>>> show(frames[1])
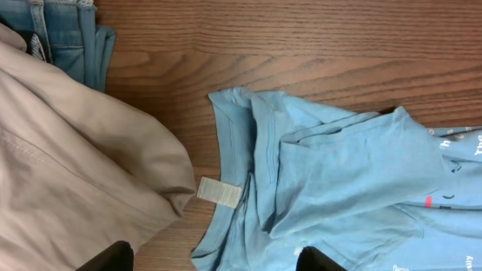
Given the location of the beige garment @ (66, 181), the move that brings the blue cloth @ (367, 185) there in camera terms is 29.7 cm to the left, 1.3 cm up and 9.7 cm back.
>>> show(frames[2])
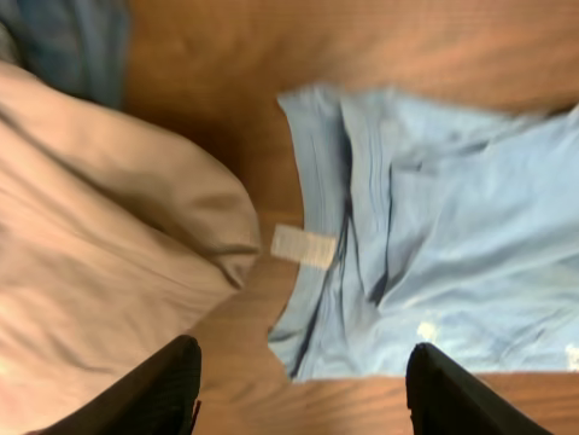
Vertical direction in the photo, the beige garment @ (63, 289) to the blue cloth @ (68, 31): up.
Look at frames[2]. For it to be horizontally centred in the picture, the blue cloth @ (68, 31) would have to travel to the right.
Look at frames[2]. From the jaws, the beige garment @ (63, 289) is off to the left as seen in the photo.
